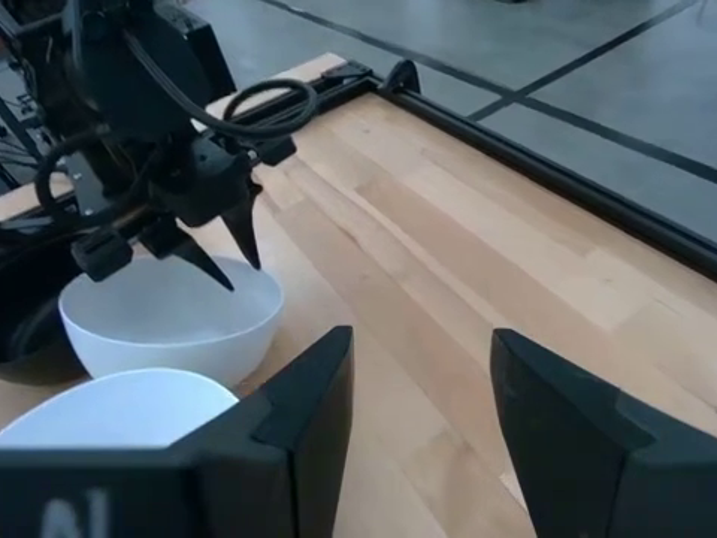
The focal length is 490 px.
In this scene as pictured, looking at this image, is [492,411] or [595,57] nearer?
[492,411]

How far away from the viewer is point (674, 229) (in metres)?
0.39

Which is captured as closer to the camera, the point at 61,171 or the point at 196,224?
the point at 196,224

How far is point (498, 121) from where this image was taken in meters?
2.13

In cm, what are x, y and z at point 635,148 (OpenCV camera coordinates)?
(108.4, -47.1, 181.4)

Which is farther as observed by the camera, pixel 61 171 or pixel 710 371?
pixel 61 171

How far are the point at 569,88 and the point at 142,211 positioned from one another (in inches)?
90.60

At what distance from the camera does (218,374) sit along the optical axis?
0.35 metres

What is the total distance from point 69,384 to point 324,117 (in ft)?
1.51

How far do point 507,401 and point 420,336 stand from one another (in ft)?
1.02

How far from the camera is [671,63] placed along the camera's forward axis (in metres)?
2.18

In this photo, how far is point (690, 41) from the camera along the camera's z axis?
227.9 centimetres

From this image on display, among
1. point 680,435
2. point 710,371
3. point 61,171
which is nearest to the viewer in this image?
point 680,435

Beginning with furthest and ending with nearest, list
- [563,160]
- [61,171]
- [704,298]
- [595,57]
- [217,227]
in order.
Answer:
[595,57] → [563,160] → [61,171] → [217,227] → [704,298]

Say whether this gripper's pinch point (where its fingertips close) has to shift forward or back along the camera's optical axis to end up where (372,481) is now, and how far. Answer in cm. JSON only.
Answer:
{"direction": "forward", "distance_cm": 21.8}

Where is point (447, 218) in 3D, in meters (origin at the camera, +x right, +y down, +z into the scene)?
(0.092, -0.051, 0.492)

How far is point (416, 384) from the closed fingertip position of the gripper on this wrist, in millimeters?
272

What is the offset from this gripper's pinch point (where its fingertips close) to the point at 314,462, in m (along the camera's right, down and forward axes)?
(-0.025, 0.009, -0.038)

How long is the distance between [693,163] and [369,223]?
172.6 cm

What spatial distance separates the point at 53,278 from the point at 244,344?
11.23 inches

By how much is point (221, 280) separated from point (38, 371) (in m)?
0.17

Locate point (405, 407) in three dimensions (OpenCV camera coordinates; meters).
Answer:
(0.036, 0.103, 0.359)

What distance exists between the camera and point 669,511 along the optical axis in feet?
0.15

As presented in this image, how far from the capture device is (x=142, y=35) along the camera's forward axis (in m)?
0.28

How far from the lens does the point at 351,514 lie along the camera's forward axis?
31.4cm

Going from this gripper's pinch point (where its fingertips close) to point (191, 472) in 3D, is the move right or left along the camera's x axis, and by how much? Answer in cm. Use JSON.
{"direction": "left", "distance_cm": 3.1}

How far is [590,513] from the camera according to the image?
0.06 metres
